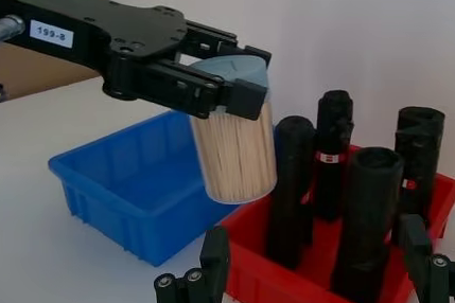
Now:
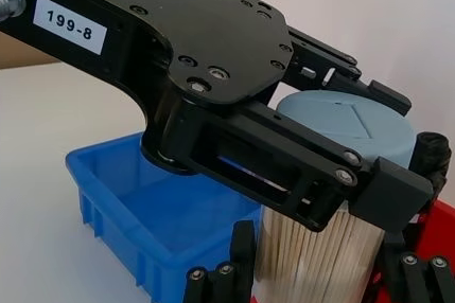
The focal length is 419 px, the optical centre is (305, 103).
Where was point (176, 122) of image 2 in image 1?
[119, 71]
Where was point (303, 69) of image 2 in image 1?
[201, 45]
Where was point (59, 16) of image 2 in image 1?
[45, 29]
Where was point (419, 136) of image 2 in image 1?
[326, 93]
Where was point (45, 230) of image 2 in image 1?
[40, 225]
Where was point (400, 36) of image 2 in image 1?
[314, 22]
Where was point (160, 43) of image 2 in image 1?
[104, 35]
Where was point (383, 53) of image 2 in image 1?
[304, 38]
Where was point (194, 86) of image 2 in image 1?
[124, 50]
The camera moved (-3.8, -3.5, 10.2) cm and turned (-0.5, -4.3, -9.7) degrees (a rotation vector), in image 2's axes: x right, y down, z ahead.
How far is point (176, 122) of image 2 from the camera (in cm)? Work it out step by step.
In image 1: (119, 71)
Lens distortion: small
Corrected for the turn = (119, 71) rotated by (0.5, 4.3, 9.7) degrees = (163, 41)
Shift in y = 41 - 122 = -81 px
Pixels from centre = 41 - 103 = -62 px
Depth = (focal length * move down - pixels from centre * move ahead) / shift = (419 * (-3.5) - (-62) * 10.2) / (-81) = (-1466.5 - (-632.4)) / (-81) = -834.1 / (-81) = 10.3 cm
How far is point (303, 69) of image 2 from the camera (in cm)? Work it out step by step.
In image 1: (201, 45)
Lens distortion: small
Corrected for the turn = (201, 45) rotated by (0.5, 4.3, 9.7) degrees = (245, 28)
Shift in x = 245 - 303 = -58 px
Pixels from centre = 245 - 305 = -60 px
Depth = (focal length * move right - pixels from centre * move ahead) / shift = (419 * (-3.8) - (-60) * 10.2) / (-58) = (-1592.2 - (-612)) / (-58) = -980.2 / (-58) = 16.9 cm
